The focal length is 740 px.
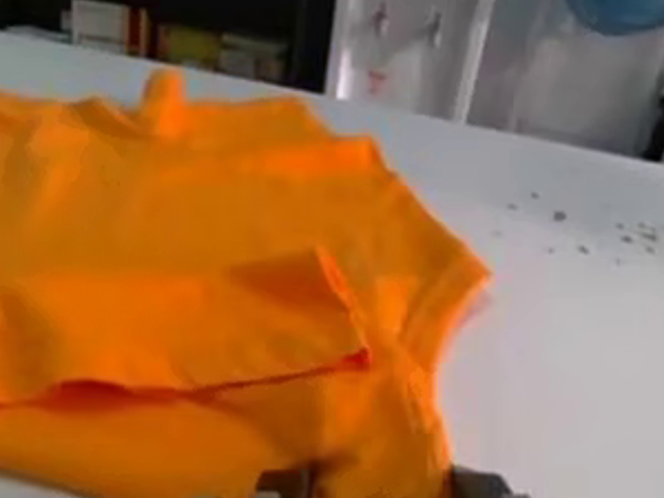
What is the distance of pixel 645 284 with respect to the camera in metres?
0.391

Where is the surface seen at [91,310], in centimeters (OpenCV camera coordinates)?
(-9.4, 2.5, 28.6)

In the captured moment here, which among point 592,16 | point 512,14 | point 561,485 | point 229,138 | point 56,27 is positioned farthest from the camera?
point 56,27

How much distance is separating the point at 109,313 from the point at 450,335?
142 millimetres

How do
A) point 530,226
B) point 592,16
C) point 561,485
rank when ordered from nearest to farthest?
point 561,485, point 530,226, point 592,16

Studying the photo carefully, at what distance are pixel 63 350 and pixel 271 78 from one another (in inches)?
62.40

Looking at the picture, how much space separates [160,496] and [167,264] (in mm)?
128

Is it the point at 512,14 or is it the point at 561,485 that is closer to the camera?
the point at 561,485

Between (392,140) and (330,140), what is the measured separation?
64mm

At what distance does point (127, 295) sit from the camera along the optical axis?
300mm

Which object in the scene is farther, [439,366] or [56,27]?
[56,27]

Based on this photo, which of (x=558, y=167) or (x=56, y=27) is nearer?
(x=558, y=167)

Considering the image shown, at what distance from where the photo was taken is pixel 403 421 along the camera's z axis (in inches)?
9.75

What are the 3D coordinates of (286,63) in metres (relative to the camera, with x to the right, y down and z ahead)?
(-0.106, -0.433, 1.778)

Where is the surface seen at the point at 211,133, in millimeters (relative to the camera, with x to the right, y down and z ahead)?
(-78, -73, 486)

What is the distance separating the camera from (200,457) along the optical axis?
0.835ft

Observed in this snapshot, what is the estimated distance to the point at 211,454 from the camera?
0.256 metres

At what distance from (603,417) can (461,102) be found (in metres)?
1.279

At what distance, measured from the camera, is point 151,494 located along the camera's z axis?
23.0cm

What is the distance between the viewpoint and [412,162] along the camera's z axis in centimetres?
50.1

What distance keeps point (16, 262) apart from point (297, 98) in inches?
12.09

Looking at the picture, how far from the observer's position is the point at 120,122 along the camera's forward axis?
46.5 centimetres

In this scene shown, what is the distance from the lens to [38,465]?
0.220 m
